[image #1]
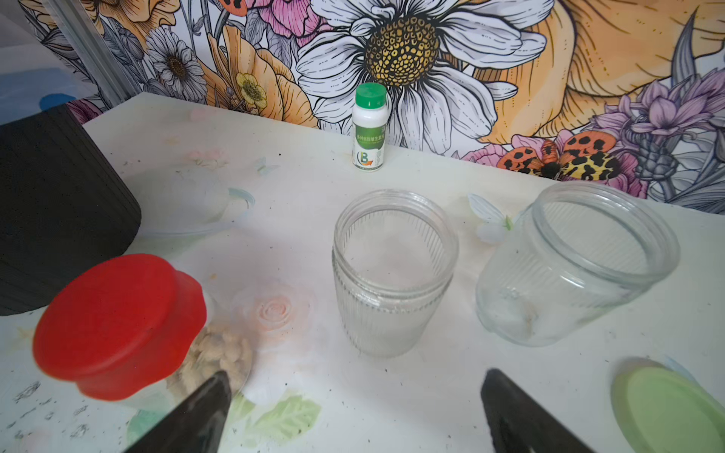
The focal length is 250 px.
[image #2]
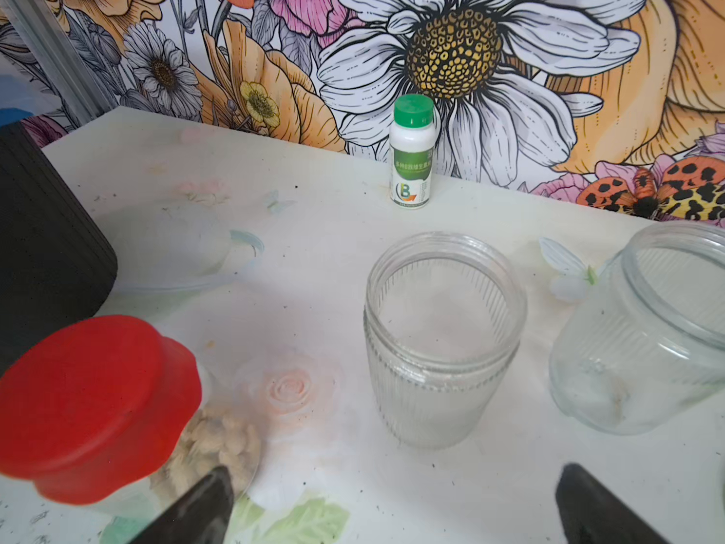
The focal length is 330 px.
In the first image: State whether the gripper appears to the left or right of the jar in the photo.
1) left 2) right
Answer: 2) right
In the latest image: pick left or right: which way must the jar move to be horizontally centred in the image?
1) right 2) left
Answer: 1) right
